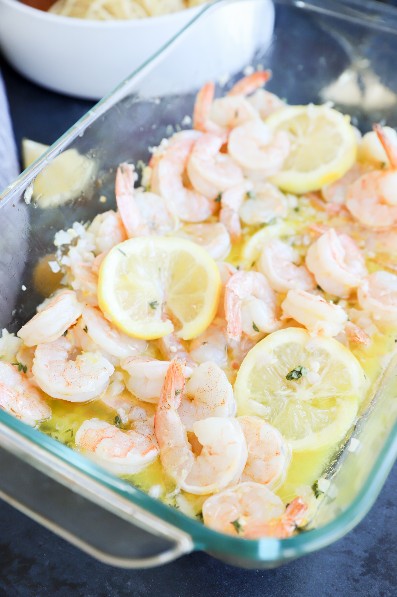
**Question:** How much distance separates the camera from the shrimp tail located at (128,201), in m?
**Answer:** 0.405 m

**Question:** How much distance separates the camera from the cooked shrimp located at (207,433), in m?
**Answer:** 0.326 m

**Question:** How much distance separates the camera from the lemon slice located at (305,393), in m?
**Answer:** 0.362 m

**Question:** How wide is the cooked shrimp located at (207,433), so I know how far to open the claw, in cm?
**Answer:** 3.8 cm

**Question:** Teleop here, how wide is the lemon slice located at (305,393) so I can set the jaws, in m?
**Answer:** 0.060 m

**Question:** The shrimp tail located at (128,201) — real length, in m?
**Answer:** 0.040 m

